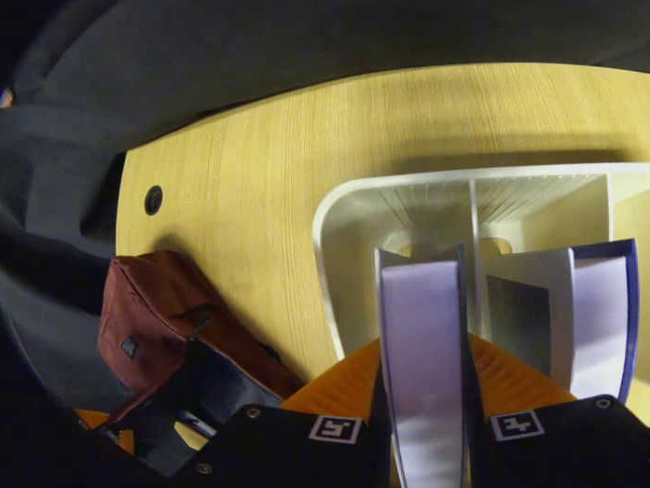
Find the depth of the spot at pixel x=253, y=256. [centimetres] 37.6cm
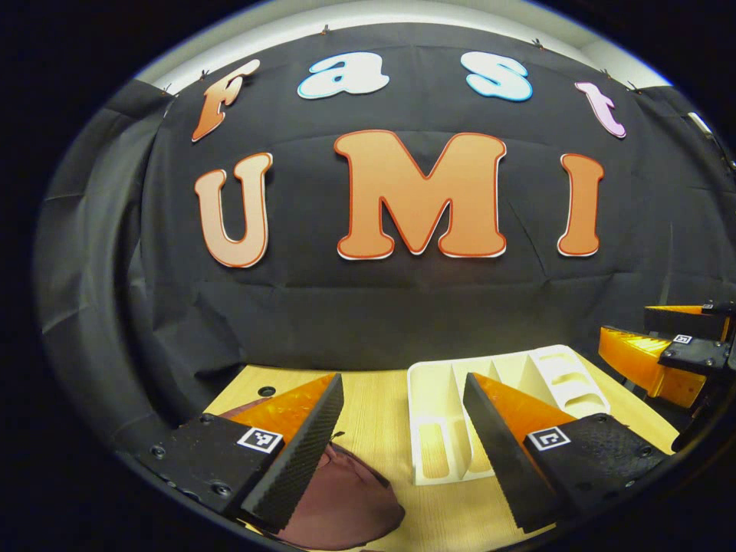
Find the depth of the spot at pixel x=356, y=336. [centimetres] 57.2cm
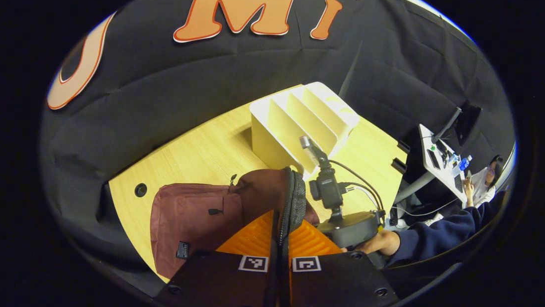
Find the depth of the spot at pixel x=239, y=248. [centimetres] 8.0cm
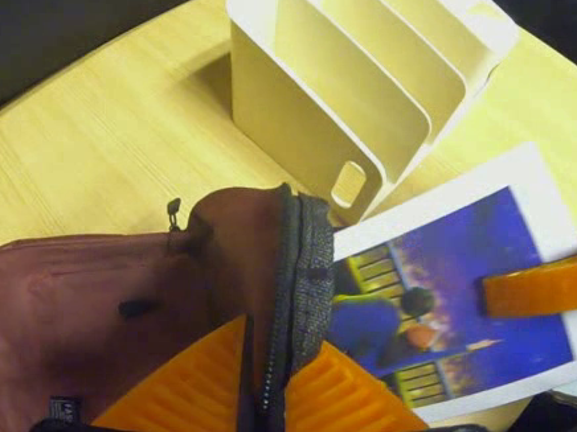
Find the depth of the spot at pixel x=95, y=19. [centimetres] 42.8cm
